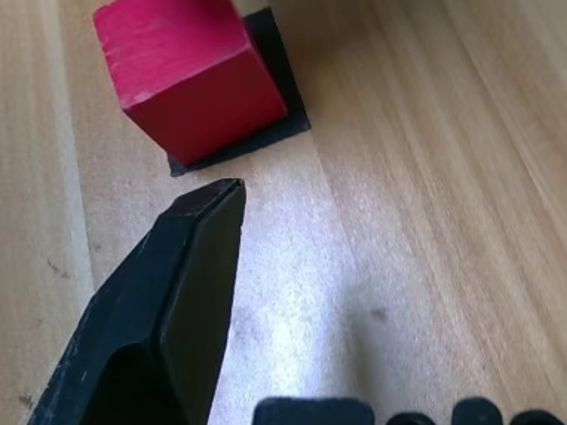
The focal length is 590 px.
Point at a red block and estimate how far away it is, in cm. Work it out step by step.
Location: (190, 79)
Edge pixels: (119, 100), (247, 34)
Span in the image = sqrt((247 - 119)**2 + (100 - 34)**2) = 144 px
True span ~ 4.0 cm
Depth = focal length * true span / span in the image = 590 * 4.0 / 144 = 16.4 cm
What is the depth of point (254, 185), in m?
0.187
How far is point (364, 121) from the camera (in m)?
0.190
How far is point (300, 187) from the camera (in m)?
0.184
